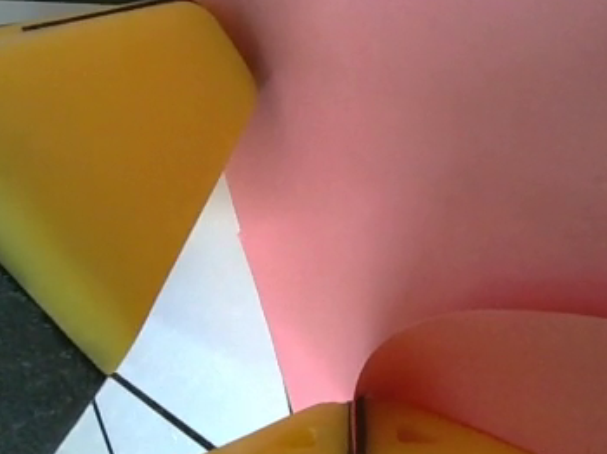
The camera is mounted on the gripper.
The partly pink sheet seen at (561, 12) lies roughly sixty-two millimetres from the fingertips.
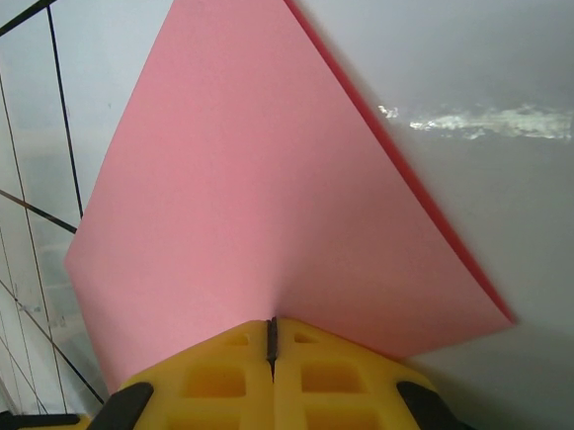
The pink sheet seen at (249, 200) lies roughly thirty-four millimetres from the fingertips.
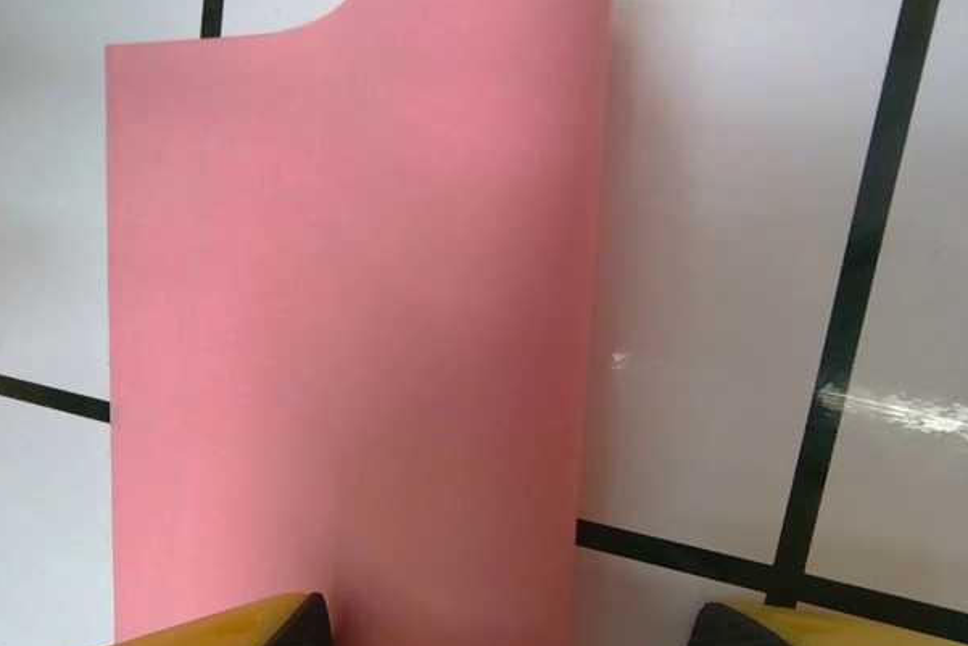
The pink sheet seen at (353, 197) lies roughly sixty-five millimetres from the fingertips.
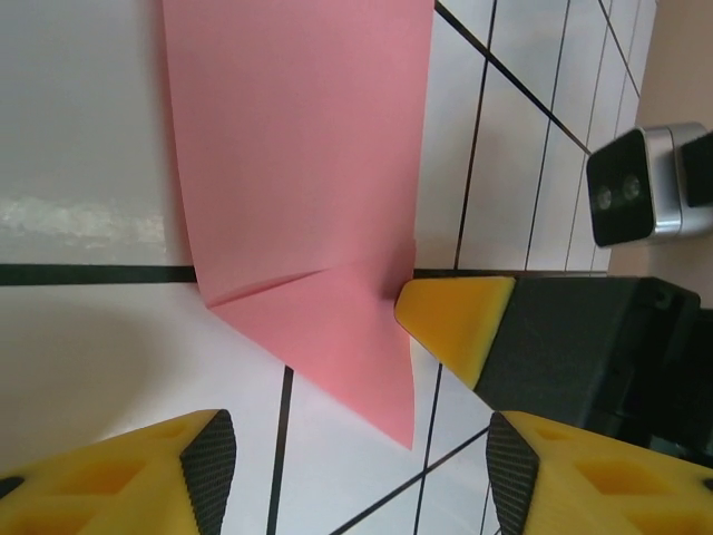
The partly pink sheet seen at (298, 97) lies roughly eighty-six millimetres from the fingertips.
